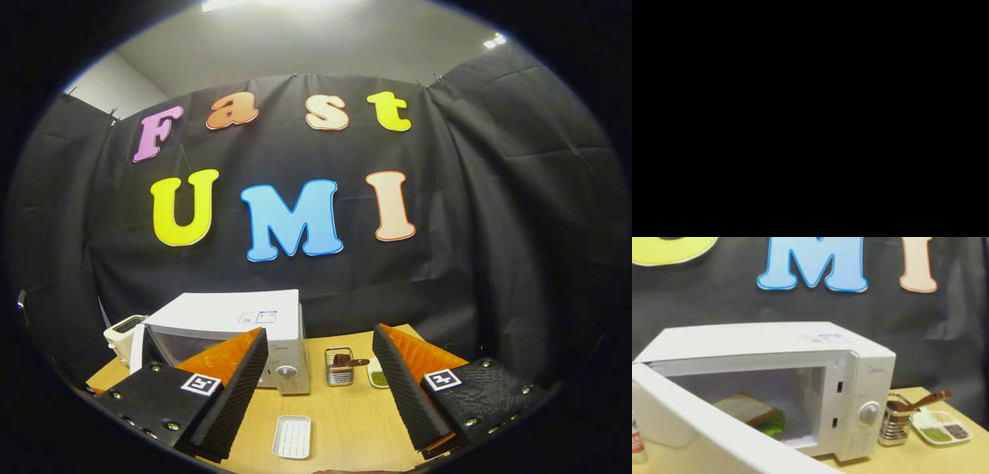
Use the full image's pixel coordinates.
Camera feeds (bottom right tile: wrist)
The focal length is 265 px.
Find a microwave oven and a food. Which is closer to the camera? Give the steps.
Microwave oven: pixel (795, 386), depth ~ 64.3 cm
Food: pixel (758, 415), depth ~ 56.3 cm
Compare the depths: 56.3 < 64.3
Answer: food
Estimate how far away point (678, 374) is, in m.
0.367
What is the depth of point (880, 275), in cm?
79.6
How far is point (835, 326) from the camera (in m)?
0.636
